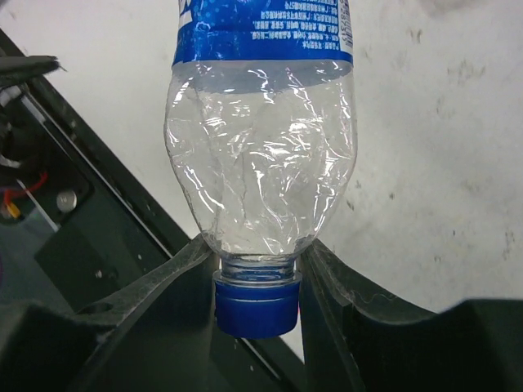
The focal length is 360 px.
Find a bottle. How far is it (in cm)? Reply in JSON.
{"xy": [262, 139], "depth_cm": 11.0}
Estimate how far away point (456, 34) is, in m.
0.39
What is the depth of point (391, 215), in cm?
37.8
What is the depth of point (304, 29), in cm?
10.7
